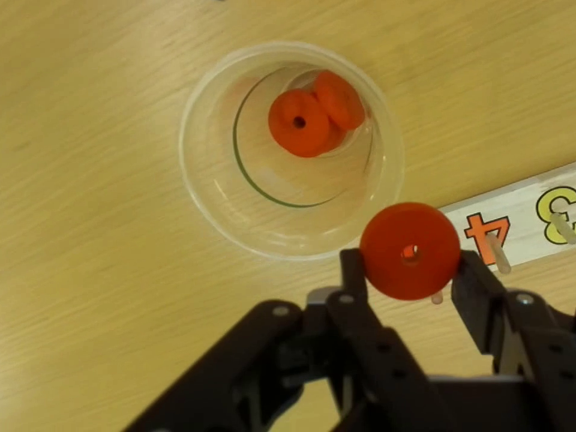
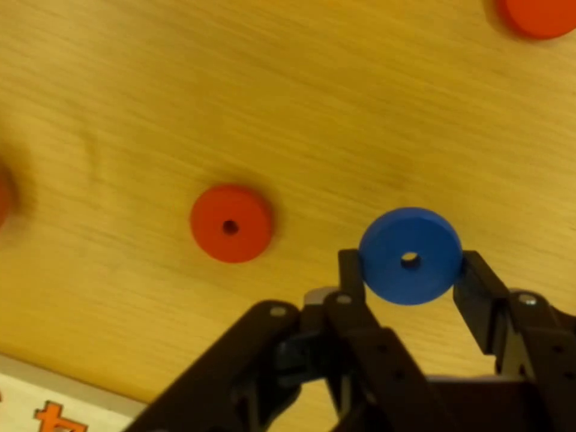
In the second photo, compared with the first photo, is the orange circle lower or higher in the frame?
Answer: Lower
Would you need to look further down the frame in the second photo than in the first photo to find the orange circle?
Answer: Yes
